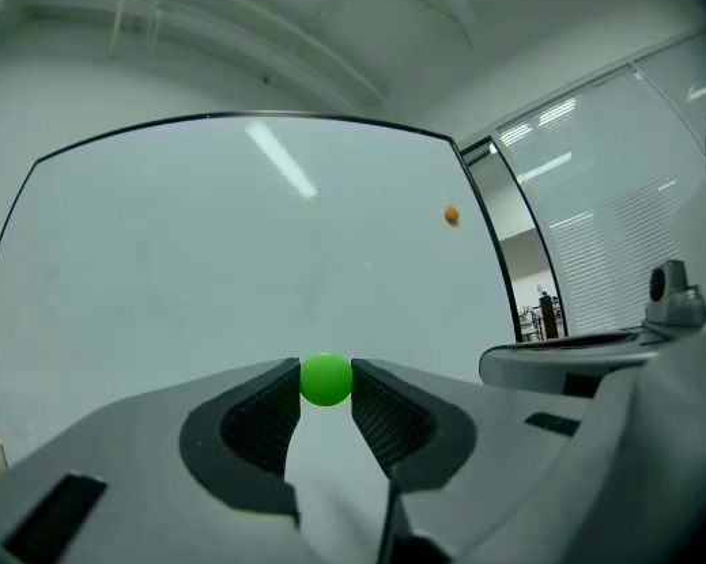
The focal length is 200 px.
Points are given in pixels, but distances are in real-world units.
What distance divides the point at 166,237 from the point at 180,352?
0.156 metres

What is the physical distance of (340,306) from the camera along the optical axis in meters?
0.252

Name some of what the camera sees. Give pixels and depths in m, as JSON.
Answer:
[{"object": "whiteboard", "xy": [158, 268], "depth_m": 0.195}]

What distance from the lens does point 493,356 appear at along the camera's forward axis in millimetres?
112

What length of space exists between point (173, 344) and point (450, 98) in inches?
86.19

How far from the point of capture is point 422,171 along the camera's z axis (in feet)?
1.171

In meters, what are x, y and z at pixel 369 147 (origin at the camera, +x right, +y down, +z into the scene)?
(0.037, -0.251, 0.339)

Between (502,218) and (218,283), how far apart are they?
1.842 metres

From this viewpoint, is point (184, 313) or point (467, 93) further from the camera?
point (467, 93)

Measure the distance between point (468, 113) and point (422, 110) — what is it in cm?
44.7

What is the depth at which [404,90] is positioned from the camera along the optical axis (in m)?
1.538

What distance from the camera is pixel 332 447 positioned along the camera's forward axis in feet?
0.673

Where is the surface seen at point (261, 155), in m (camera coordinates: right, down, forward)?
(-0.145, -0.206, 0.274)

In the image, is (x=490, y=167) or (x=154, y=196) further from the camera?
(x=490, y=167)

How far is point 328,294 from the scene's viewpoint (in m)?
0.251

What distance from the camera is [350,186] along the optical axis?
0.989 ft

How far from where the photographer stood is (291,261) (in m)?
0.248

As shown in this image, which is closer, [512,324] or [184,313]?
[184,313]
